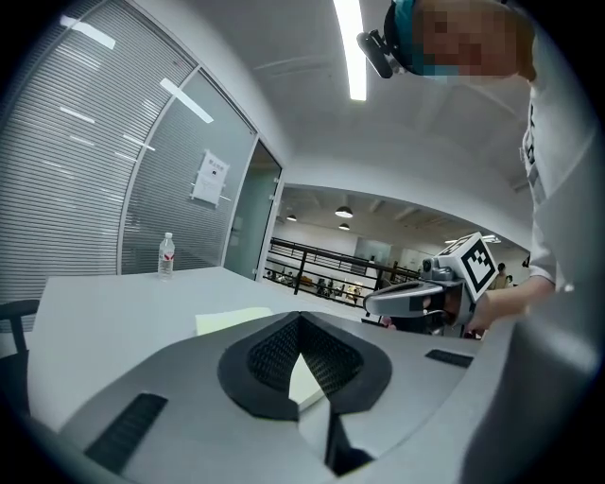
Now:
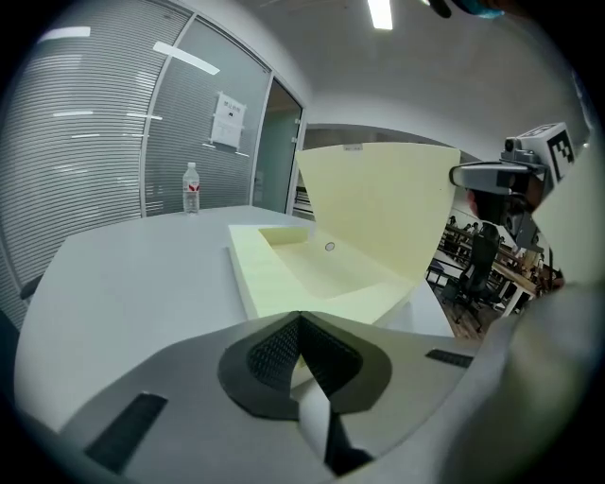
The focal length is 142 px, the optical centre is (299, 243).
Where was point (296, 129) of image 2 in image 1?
[274, 188]
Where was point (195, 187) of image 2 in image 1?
[170, 257]
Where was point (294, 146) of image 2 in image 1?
[271, 204]
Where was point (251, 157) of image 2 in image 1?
[229, 215]
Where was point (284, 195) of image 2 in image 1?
[258, 247]
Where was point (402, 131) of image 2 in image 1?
[368, 193]
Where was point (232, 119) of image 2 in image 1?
[214, 177]
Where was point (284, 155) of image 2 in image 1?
[260, 211]
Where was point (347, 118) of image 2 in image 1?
[320, 180]
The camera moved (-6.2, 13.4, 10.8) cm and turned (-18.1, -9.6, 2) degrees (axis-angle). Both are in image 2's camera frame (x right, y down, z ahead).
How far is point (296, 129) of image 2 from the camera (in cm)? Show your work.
Match in image 1: (274, 188)
Lens distortion: too large to triangulate
Depth by eye ≈ 197.0 cm
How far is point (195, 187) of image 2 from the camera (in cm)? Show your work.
Match in image 1: (170, 257)
Lens distortion: too large to triangulate
Depth by eye ≈ 48.9 cm
